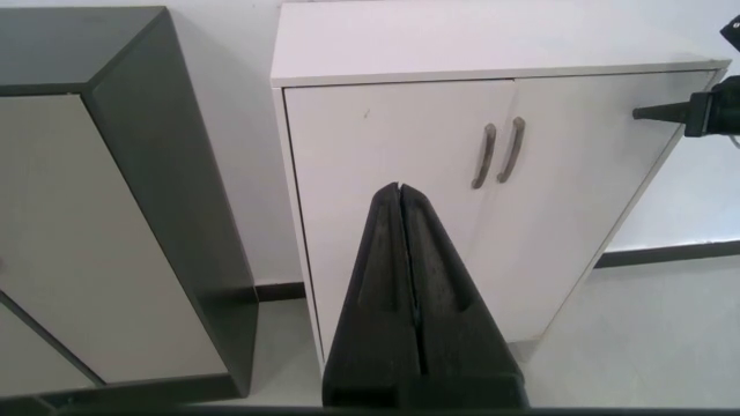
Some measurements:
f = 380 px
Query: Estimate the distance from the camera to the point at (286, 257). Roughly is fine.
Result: 100 centimetres
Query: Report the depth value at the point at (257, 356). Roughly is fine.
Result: 100 centimetres
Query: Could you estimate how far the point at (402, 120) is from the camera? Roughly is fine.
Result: 42 centimetres
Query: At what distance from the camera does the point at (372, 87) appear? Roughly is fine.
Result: 39 centimetres
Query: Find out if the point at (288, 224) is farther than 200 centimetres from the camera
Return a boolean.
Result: False
